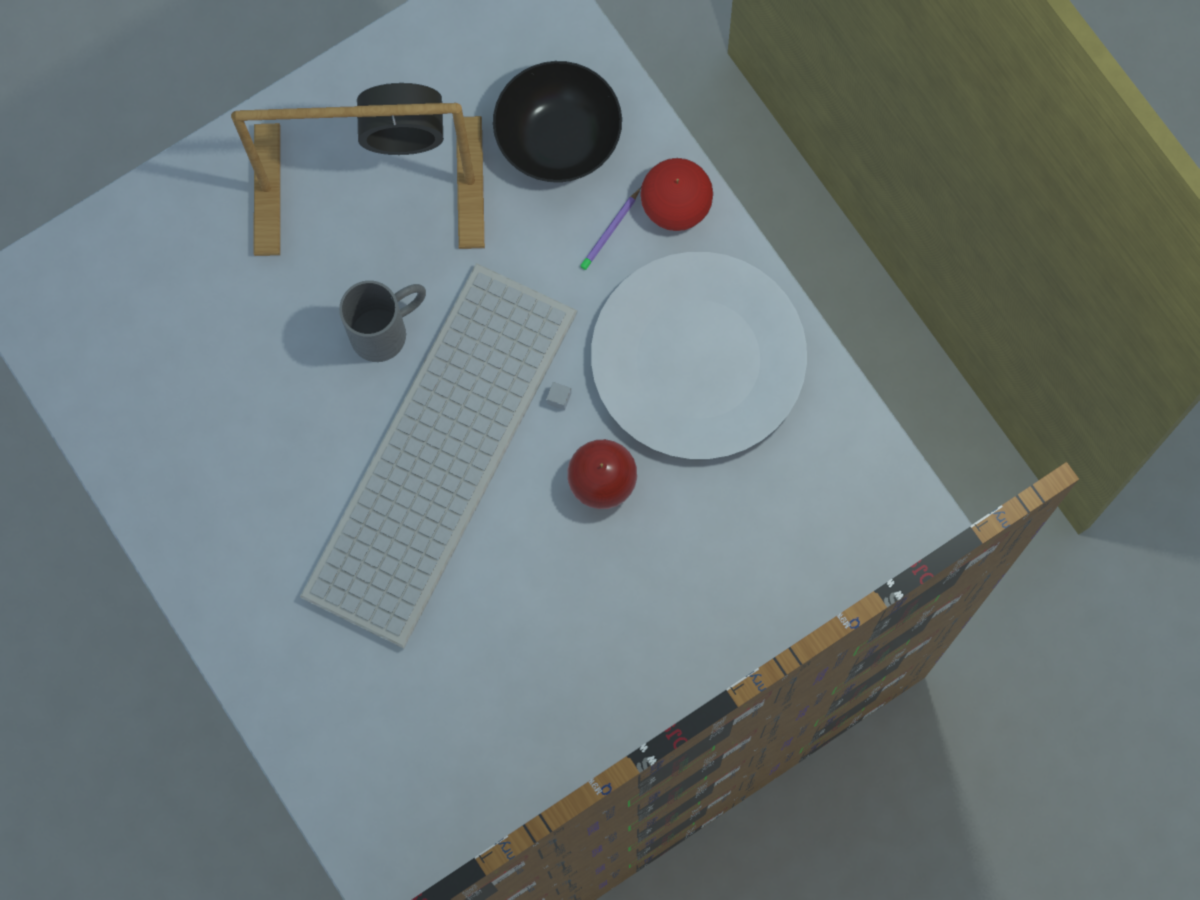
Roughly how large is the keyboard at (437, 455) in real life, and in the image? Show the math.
Real size: about 43.3 cm
Edge pixels: (352, 622), (525, 286)
Apparent size = sqrt((525 - 352)^2 + (622 - 286)^2) = 378 px
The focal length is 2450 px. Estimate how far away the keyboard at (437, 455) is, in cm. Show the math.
Depth = focal length * real size / apparent size = 2450 * 43.3 / 378 = 280.6 cm
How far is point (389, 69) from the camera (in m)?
2.891
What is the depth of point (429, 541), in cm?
273.9
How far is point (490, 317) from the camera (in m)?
2.801
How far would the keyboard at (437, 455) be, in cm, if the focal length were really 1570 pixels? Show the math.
Depth = focal length * real size / apparent size = 1570 * 43.3 / 378 = 179.8 cm
